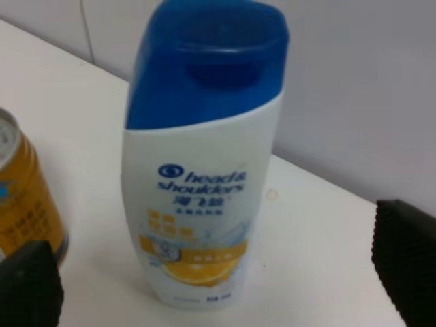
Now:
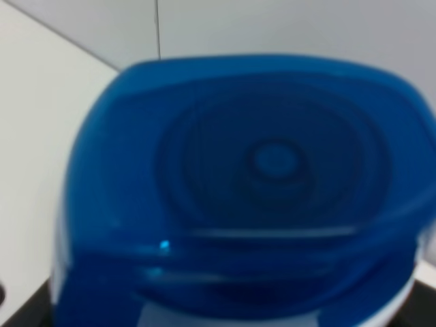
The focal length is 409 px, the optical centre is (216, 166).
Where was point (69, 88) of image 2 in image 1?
out of view
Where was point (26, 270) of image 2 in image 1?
out of view
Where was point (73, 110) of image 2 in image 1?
out of view
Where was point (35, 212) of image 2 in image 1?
out of view
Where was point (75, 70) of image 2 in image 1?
out of view
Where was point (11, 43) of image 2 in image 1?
out of view
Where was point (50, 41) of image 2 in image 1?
out of view
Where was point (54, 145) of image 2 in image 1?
out of view
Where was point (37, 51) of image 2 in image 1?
out of view
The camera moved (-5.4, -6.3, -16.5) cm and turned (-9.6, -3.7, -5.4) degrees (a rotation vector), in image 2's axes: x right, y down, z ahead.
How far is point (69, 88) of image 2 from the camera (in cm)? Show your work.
Match in image 1: out of view, so can't triangulate
Estimated depth ~ 55.3 cm
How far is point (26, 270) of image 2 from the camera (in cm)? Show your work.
Match in image 1: out of view, so can't triangulate
Estimated depth ~ 41.7 cm
